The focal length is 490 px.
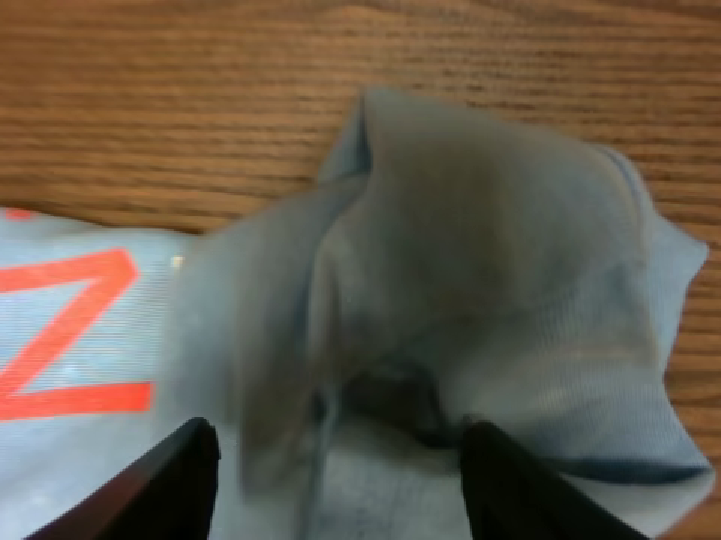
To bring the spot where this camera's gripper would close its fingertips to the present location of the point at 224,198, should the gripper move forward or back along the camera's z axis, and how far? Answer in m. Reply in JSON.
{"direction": "forward", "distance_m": 0.026}

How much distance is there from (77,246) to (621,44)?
0.136 metres

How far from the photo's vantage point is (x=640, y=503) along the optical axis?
0.108 metres

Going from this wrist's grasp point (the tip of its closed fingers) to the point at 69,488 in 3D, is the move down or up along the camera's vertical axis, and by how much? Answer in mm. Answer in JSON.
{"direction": "down", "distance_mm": 21}

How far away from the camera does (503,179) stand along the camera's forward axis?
0.100m

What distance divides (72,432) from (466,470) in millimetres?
96

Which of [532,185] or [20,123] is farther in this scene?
[20,123]

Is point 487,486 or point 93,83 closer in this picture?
point 487,486

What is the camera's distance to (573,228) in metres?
0.100

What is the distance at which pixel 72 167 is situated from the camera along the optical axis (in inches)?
4.78

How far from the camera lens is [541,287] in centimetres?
10.1

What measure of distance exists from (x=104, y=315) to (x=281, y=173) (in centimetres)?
5.5

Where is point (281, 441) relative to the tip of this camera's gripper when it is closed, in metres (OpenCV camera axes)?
(-0.013, 0.004, 0.012)

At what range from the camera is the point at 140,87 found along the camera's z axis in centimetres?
11.8

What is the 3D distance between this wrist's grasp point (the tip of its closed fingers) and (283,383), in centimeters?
2.0

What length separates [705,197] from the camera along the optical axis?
0.384ft

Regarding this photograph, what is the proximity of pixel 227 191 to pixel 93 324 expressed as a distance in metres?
0.046

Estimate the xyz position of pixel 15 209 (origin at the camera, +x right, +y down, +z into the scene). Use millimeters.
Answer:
(-89, -16, 121)

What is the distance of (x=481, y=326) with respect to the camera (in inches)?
4.10

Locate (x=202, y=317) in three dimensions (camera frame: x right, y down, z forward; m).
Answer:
(-0.036, 0.011, 0.109)

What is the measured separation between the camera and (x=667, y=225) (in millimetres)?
110

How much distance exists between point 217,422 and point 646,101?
12.4 centimetres

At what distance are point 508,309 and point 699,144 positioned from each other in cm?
6.3

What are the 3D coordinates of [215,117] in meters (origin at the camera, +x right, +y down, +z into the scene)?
(-0.036, -0.038, 0.119)
